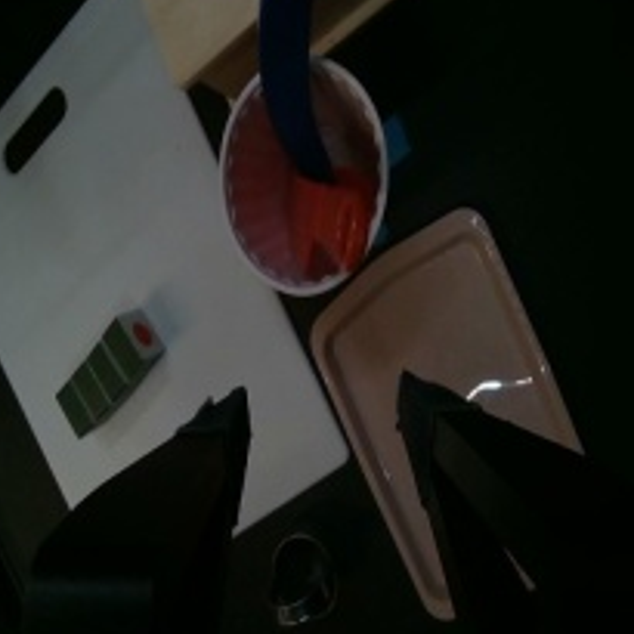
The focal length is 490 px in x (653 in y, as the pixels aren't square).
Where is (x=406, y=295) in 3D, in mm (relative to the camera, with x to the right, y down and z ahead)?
(70, -12, 381)

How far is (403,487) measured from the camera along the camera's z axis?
39.8 centimetres

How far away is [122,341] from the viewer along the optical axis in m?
0.39

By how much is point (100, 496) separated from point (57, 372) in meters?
0.42

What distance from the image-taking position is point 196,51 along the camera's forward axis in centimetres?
28.2

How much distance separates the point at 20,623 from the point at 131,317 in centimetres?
31.5

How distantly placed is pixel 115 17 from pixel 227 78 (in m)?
0.15

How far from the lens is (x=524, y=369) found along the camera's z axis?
0.37 meters

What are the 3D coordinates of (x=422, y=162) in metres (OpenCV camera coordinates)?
(0.079, -0.087, 0.370)

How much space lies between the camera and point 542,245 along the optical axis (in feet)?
1.18

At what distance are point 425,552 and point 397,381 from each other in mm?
111

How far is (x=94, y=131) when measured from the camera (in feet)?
1.38

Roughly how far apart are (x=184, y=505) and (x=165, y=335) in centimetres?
35.8

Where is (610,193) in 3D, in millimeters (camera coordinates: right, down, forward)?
(206, -65, 347)

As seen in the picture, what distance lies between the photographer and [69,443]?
45.7 cm

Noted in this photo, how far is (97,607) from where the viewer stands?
67 millimetres

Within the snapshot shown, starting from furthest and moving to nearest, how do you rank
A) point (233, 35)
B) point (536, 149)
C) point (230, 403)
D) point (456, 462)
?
point (536, 149) > point (233, 35) > point (230, 403) > point (456, 462)

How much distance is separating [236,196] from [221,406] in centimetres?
19.0

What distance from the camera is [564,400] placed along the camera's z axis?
1.198 ft

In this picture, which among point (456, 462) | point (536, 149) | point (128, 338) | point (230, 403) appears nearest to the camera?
point (456, 462)

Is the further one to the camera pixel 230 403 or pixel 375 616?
pixel 375 616

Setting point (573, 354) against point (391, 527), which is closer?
point (573, 354)
